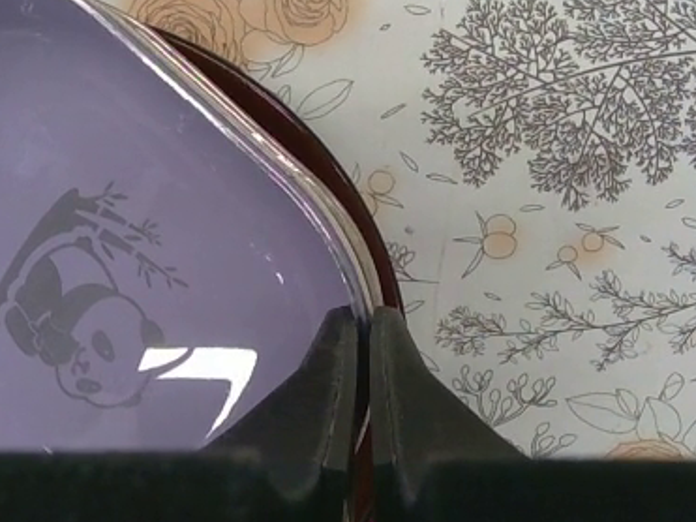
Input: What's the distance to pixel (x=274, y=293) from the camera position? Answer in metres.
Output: About 0.177 m.
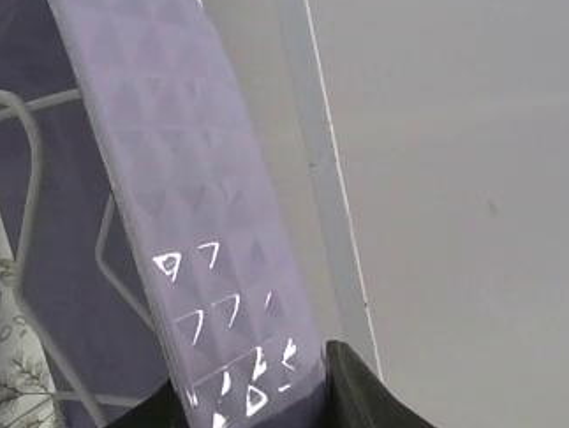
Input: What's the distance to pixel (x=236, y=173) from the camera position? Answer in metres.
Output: About 0.117 m.
